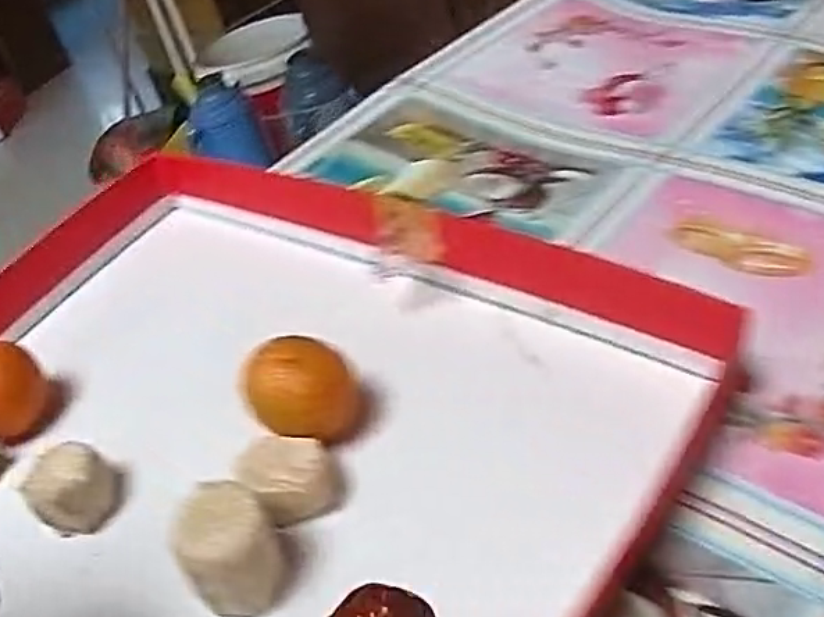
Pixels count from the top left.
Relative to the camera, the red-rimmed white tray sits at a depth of 0.242 m.
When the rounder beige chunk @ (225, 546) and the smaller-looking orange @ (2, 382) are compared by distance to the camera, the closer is the rounder beige chunk.
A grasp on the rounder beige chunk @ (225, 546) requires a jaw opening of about 0.024 m.
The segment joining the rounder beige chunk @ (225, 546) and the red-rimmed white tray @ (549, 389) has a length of 0.105 m.
